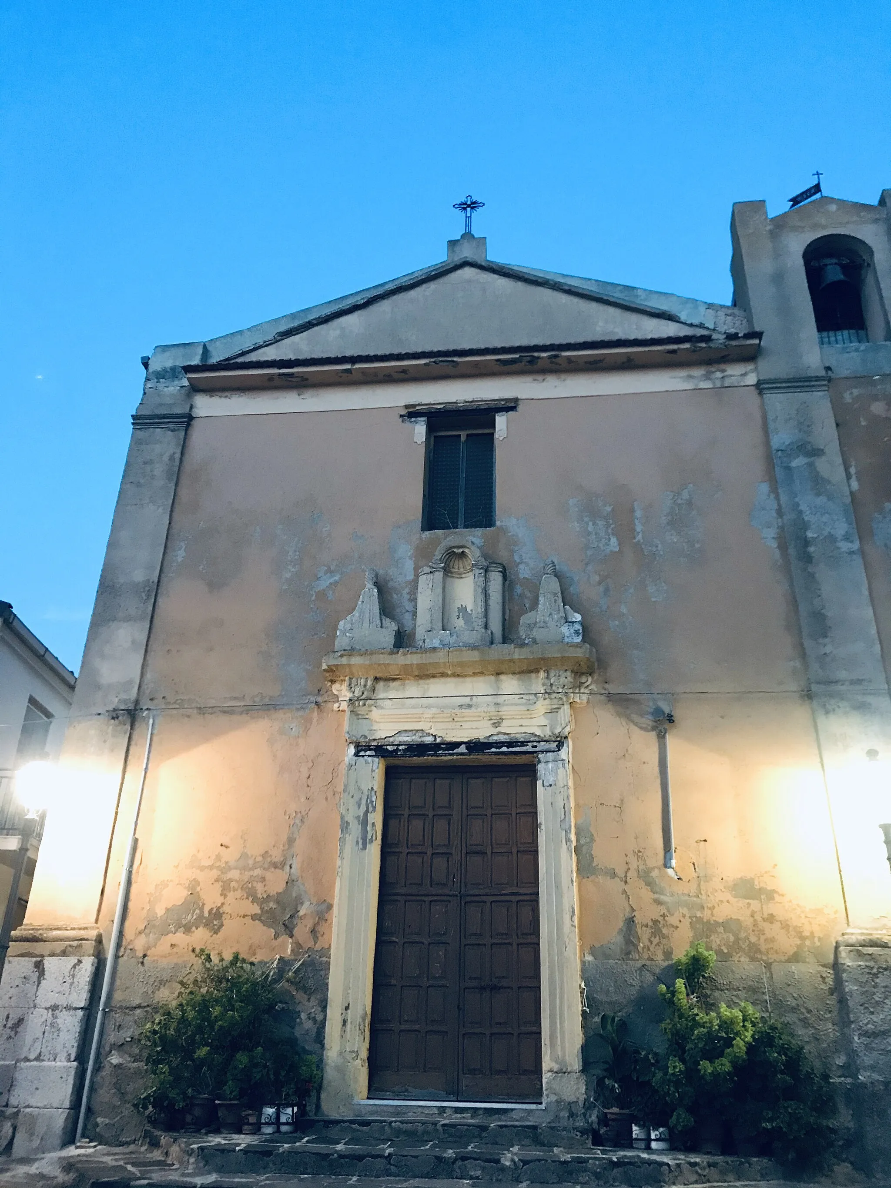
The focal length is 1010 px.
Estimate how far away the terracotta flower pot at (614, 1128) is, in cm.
714.8
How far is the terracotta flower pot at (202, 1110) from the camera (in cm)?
752.0
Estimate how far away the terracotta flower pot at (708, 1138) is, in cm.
696.9
